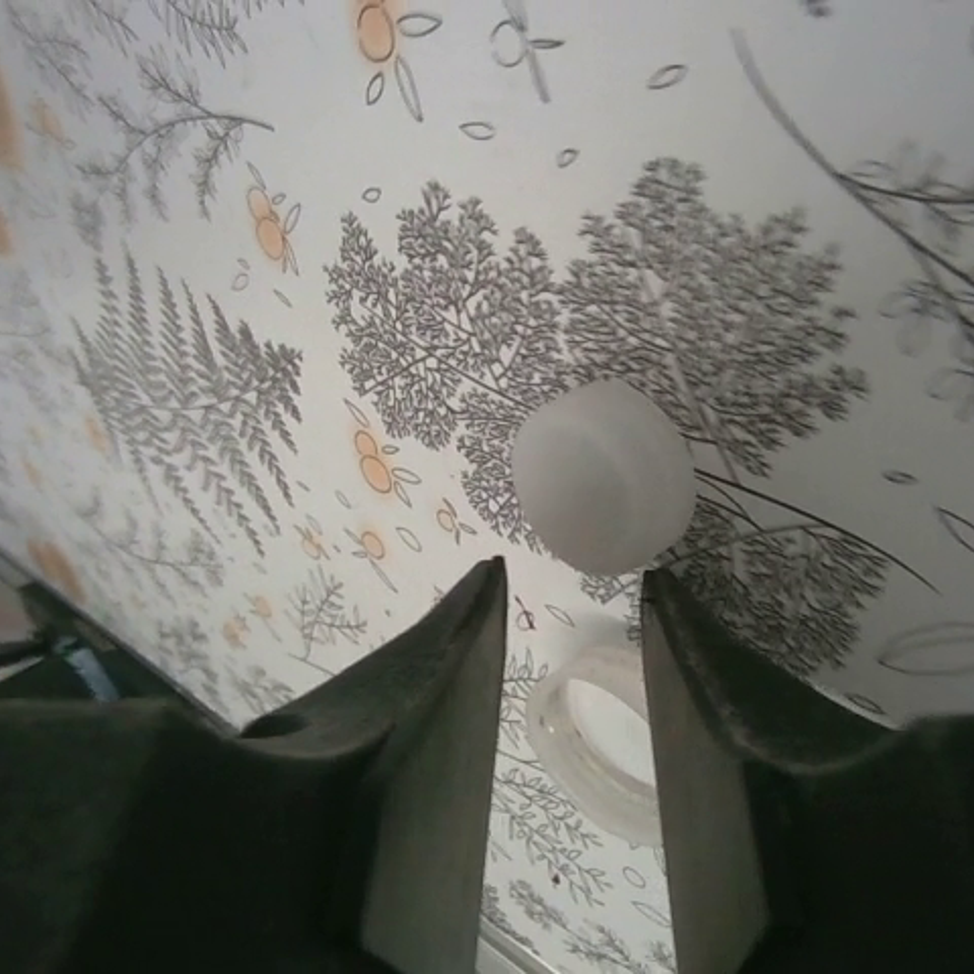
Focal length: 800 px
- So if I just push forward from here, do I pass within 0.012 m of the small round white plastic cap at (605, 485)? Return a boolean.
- false
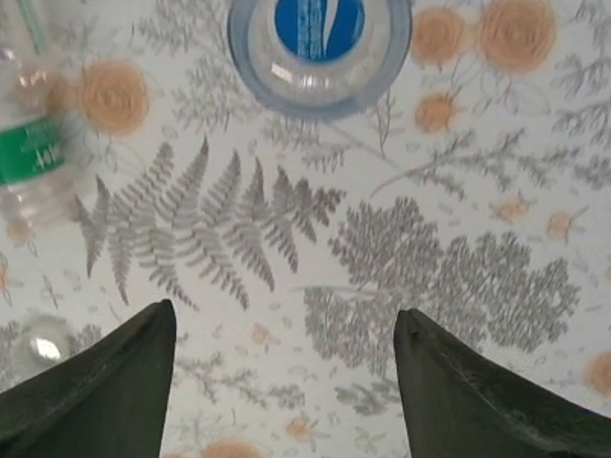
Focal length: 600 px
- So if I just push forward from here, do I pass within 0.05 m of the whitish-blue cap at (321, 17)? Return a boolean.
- true
